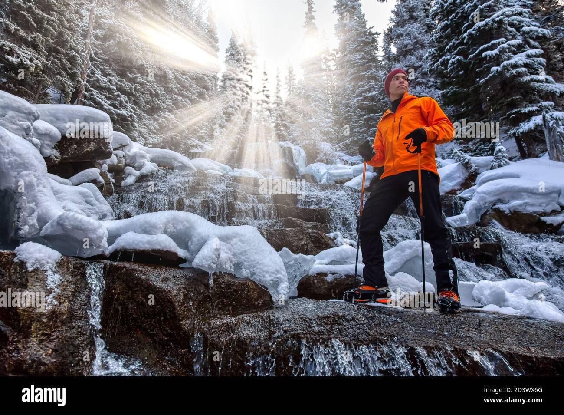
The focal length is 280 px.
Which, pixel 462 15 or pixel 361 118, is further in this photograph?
pixel 361 118

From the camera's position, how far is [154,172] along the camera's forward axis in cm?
1088

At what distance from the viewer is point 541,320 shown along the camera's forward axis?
9.07 feet

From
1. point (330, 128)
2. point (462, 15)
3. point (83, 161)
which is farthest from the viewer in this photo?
point (330, 128)

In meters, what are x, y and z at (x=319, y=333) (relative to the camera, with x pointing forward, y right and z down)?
(2.15, 0.30, 0.98)

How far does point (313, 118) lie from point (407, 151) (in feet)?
89.5

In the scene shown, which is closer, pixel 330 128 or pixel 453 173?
pixel 453 173

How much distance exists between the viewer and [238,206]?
9.44 m

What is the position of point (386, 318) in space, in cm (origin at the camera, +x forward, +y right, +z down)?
(246, 93, 98)

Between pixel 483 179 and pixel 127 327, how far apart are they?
11.7 meters

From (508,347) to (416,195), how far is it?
4.98ft

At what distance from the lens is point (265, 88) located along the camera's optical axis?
3391 cm

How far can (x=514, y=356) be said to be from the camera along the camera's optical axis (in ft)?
6.04

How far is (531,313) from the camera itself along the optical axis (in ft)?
11.2

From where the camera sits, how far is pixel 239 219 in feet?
29.7

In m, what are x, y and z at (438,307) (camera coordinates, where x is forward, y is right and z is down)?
(2.79, 1.58, 1.01)

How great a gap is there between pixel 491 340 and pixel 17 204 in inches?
163

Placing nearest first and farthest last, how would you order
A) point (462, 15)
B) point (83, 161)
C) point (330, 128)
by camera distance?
point (83, 161) < point (462, 15) < point (330, 128)

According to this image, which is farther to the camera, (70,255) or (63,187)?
(63,187)

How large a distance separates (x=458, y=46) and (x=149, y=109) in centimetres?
1941

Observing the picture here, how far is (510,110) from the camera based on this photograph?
12.4 meters

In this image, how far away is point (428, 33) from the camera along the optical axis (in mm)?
23016

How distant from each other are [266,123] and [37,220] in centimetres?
2983
